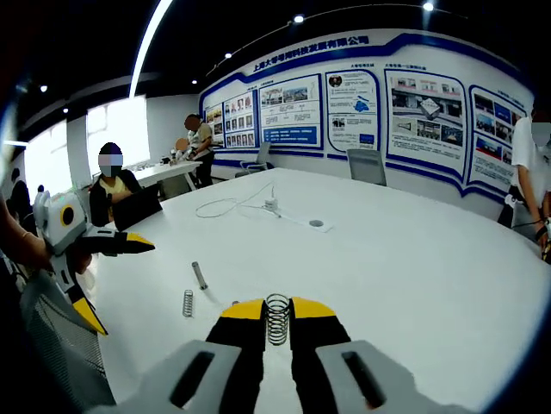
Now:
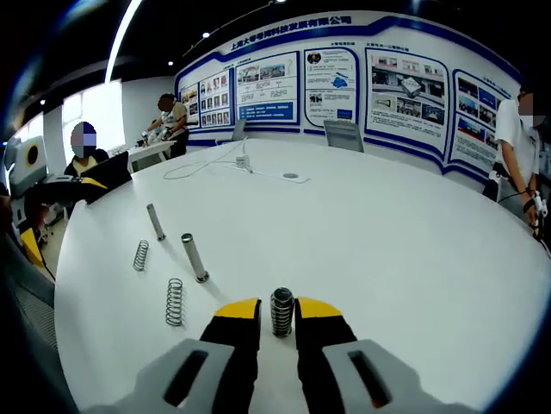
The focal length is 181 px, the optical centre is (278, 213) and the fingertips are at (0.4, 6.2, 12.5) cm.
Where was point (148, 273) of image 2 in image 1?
[196, 319]
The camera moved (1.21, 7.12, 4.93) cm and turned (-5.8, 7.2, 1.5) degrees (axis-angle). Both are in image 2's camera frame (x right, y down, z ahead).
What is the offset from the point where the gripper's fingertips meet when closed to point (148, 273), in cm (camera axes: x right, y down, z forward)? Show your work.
In image 1: (196, 319)
Lens distortion: too large to triangulate
Estimated depth ≈ 17.5 cm
Right of the camera ≈ -16.3 cm
Down from the camera ≈ 7.6 cm
Offset = (right, down, depth) - fingertips = (-16.3, 7.6, 17.5) - (0.4, 6.2, 12.5) = (-16.7, 1.4, 5.0) cm
Is that point where the fingertips would close? no
